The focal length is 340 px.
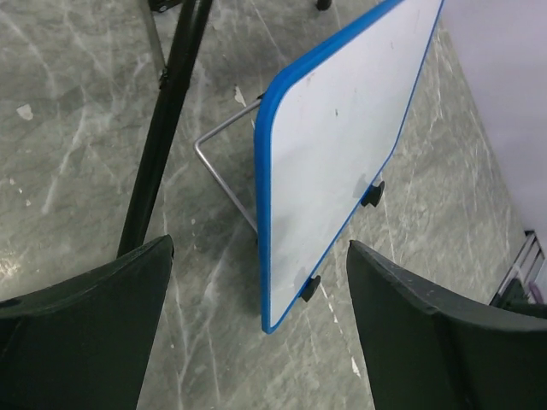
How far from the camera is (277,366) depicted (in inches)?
11.50

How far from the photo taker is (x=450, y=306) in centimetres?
7.8

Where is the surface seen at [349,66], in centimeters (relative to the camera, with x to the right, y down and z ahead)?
(4.0, -7.2, 17.0)

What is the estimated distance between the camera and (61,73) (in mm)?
237

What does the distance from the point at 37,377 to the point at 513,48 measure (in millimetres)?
864

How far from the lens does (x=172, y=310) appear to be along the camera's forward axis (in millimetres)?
249

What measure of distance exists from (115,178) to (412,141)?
0.43 m

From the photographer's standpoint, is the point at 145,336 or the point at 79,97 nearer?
the point at 145,336

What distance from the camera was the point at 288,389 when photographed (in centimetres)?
29.4

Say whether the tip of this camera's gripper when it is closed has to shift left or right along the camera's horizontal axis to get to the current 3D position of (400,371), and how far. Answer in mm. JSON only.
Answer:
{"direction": "right", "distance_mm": 39}

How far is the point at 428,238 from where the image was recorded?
48.2 cm

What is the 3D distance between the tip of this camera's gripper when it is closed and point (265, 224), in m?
0.02

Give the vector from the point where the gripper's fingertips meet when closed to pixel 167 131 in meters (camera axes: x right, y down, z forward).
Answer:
(-0.048, -0.057, 0.022)

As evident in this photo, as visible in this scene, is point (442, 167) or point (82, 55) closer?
point (82, 55)

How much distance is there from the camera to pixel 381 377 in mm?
101

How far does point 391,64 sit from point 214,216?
181mm

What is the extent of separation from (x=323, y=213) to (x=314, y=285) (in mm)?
81

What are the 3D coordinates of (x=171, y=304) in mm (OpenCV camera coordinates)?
(-75, 73, 249)

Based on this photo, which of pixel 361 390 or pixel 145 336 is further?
pixel 361 390

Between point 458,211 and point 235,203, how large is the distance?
0.43 metres

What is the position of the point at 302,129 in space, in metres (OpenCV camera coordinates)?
(0.014, -0.035, 0.152)

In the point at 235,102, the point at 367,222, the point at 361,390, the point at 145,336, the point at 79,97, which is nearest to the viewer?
the point at 145,336

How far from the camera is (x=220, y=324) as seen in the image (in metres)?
0.27

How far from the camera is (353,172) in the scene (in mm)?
282

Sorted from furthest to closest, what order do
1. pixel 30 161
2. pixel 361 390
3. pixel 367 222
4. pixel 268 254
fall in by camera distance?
pixel 367 222, pixel 361 390, pixel 30 161, pixel 268 254

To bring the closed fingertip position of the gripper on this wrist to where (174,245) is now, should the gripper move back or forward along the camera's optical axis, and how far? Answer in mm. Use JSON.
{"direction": "forward", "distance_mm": 111}

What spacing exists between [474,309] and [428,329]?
1.4cm
